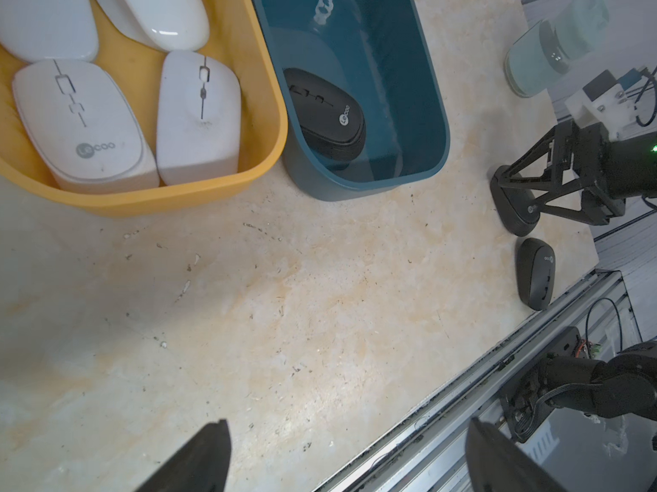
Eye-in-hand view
Input: Say whether I should move up or down, in my camera's view, to point at the white mouse seen at <82, 128>.
Output: up
Input: For the fingers to point straight at the blue box seen at <354, 41>, how much horizontal and vertical travel is needed (mm)?
Output: right: 18 millimetres, then up: 155 millimetres
Input: left or right of the jaws: the white mouse seen at <82, 128>
Output: left
